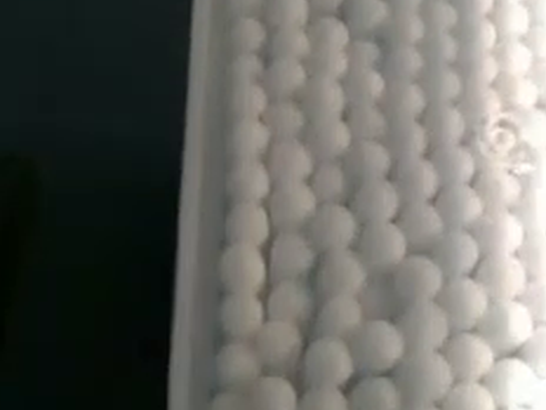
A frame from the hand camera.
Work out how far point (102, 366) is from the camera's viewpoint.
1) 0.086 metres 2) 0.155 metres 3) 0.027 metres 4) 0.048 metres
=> 2) 0.155 metres
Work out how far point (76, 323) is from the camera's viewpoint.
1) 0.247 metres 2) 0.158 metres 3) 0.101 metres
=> 2) 0.158 metres
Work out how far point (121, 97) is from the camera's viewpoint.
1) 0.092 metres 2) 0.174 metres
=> 2) 0.174 metres
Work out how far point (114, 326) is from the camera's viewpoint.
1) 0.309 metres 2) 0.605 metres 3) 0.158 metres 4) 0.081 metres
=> 3) 0.158 metres
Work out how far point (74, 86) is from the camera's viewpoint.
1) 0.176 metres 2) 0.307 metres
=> 1) 0.176 metres
